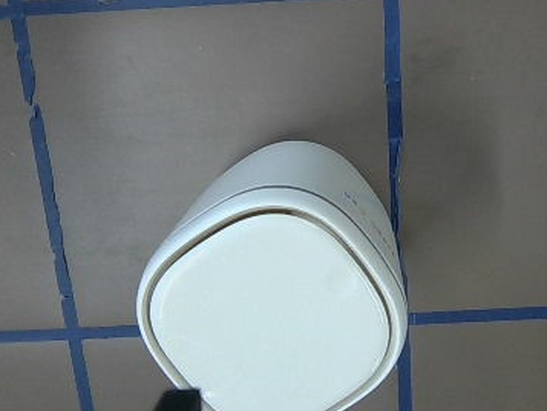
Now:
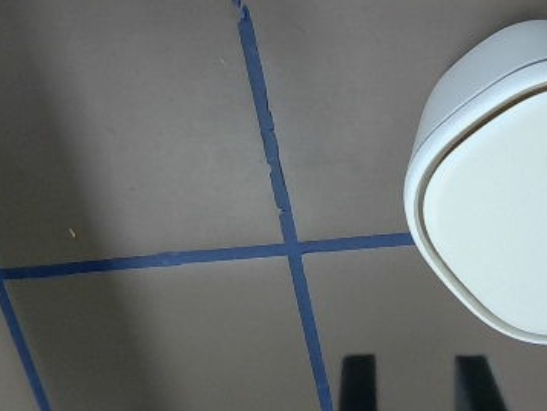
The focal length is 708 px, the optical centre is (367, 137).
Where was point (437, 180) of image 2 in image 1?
[162, 285]
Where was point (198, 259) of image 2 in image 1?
out of view
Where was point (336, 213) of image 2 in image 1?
[116, 302]
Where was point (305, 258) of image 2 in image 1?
[85, 343]
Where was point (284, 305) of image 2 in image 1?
[63, 389]
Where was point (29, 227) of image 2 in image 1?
out of view
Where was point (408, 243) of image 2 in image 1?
hidden
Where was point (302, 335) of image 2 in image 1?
out of view
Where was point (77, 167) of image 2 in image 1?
out of view
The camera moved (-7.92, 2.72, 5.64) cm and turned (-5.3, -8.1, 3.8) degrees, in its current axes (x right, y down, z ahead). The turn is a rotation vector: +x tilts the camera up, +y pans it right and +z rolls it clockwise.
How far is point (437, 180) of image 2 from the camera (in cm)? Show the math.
Match in image 1: (162, 285)
Lens distortion: small
Without the rotation = (162, 285) rotated by (5.3, 8.1, -3.8) degrees = (277, 224)
Parallax in x = 277 - 437 = -160 px
Pixels from centre = 277 - 367 = -90 px
Depth = (focal length · move right - pixels from centre · move ahead) / parallax = (708 · (-7.92) - (-90) · 5.64) / (-160) = (-5607.36 - (-507.6)) / (-160) = -5099.76 / (-160) = 31.9 cm
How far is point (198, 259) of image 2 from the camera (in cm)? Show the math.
Match in image 1: out of view, so can't triangulate
Depth ≈ 51.3 cm
